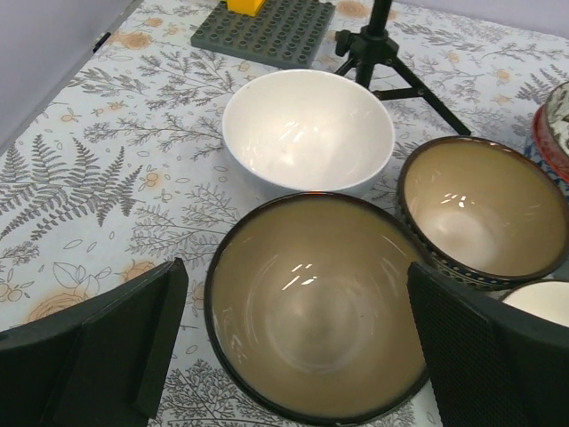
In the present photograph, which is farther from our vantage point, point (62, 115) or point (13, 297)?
point (62, 115)

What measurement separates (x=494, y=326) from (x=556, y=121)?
306 mm

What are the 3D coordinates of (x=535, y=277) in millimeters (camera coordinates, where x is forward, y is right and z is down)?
(208, 142, 36)

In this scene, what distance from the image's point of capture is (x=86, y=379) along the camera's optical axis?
0.267 ft

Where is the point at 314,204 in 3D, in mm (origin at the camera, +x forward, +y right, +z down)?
(226, 18, -5)

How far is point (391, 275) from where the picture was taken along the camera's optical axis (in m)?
0.222

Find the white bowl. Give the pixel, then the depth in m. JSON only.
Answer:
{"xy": [308, 129], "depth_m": 0.303}

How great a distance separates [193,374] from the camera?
229mm

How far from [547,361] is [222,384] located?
7.81 inches

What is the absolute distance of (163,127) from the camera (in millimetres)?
341

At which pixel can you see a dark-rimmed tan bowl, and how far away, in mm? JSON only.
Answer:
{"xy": [311, 302], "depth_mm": 250}

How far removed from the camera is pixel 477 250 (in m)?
0.283

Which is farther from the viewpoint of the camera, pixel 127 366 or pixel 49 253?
pixel 49 253

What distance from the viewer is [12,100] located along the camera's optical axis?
36.9 centimetres

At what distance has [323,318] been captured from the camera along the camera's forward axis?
9.60 inches

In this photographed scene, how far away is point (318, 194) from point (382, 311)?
0.081 m

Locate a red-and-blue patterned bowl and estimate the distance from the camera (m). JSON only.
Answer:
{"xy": [560, 173], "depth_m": 0.258}

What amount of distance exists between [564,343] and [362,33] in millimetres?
301

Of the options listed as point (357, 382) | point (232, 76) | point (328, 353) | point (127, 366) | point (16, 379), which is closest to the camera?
point (16, 379)

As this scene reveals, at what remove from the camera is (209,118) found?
0.349 meters
